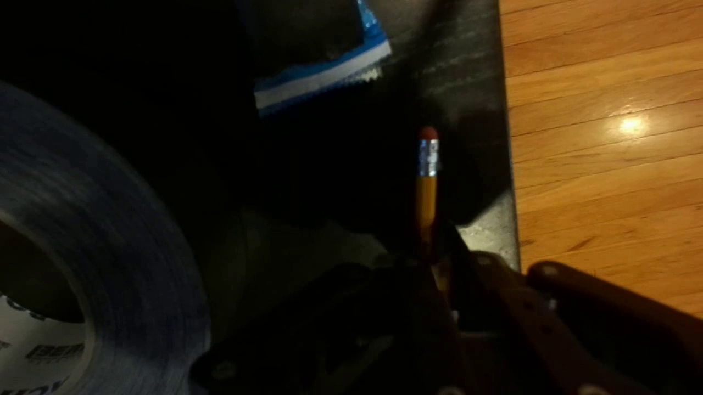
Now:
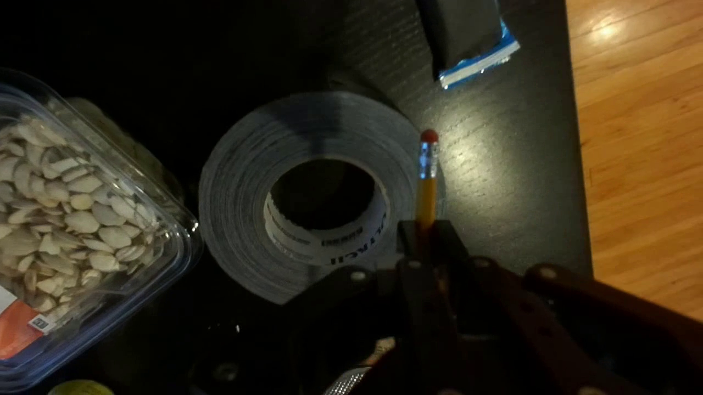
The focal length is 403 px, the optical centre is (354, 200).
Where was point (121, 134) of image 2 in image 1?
out of view
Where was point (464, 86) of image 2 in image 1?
[314, 119]
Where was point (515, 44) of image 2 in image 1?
[386, 47]
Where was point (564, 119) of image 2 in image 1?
[495, 206]
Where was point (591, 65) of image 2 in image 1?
[605, 154]
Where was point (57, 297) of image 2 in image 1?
out of view
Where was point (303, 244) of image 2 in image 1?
out of view
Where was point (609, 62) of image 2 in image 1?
[626, 154]
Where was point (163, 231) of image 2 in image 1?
out of view
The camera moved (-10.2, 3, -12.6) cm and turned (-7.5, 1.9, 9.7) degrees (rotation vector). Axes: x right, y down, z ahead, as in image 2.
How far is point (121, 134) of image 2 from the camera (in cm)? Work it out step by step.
Match in image 1: out of view, so can't triangulate
Depth ~ 25.4 cm
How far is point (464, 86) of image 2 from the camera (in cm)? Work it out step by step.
Match in image 1: (314, 119)
Lens distortion: small
With the camera's turn undone = (314, 119) rotated by (7.5, -1.9, -9.7) degrees = (281, 72)
Shift in x = 281 - 464 = -183 px
Pixels from centre = 281 - 354 = -73 px
Depth = (focal length * move right - pixels from centre * move ahead) / shift = (403 * (-10.2) - (-73) * (-12.6)) / (-183) = (-4110.6 - 919.8) / (-183) = -5030.4 / (-183) = 27.5 cm
